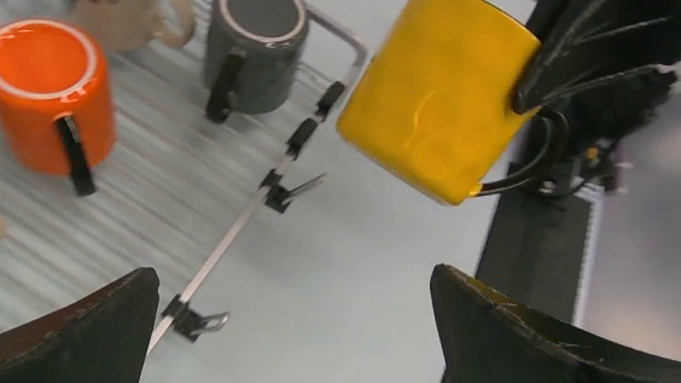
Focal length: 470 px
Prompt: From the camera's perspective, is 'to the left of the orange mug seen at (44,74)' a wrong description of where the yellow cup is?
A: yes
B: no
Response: A: yes

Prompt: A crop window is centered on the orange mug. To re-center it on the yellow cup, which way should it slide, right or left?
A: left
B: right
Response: B: right

